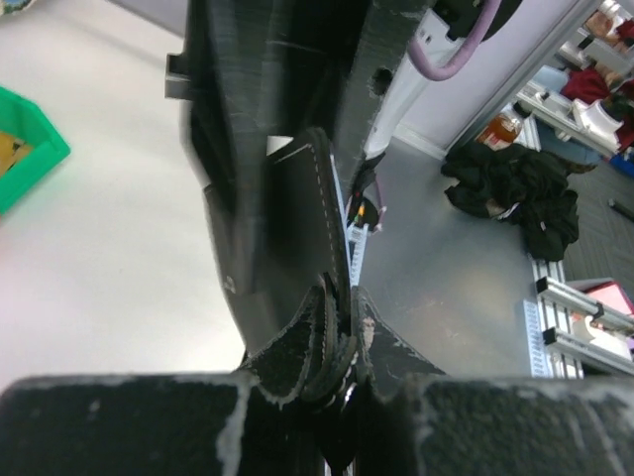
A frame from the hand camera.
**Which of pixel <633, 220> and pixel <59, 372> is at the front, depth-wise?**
pixel <59, 372>

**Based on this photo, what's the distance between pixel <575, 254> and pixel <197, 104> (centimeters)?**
approximately 279.9 cm

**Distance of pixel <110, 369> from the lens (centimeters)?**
approximately 46.2 cm

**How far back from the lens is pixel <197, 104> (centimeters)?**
approximately 16.3 cm

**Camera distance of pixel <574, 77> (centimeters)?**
approximately 151.6 cm

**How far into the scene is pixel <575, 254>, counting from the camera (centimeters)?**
approximately 246.0 cm

